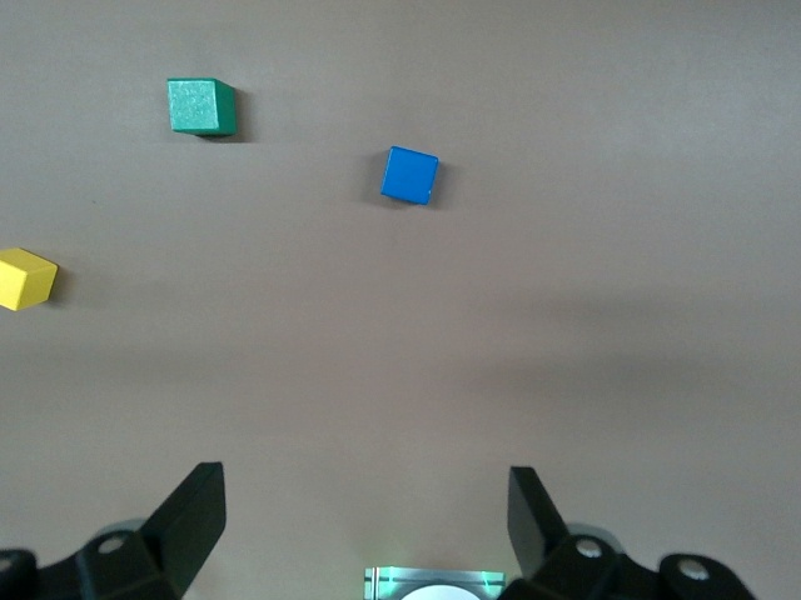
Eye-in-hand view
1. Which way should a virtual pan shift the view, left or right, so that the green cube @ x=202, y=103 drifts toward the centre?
left
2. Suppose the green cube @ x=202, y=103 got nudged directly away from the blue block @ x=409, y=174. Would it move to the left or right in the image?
left
